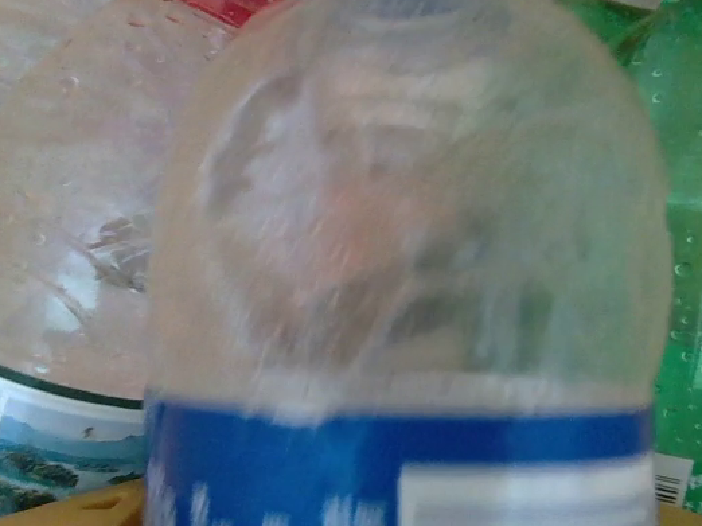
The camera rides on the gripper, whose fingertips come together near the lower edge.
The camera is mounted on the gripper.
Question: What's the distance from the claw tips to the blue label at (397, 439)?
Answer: ~5.2 cm

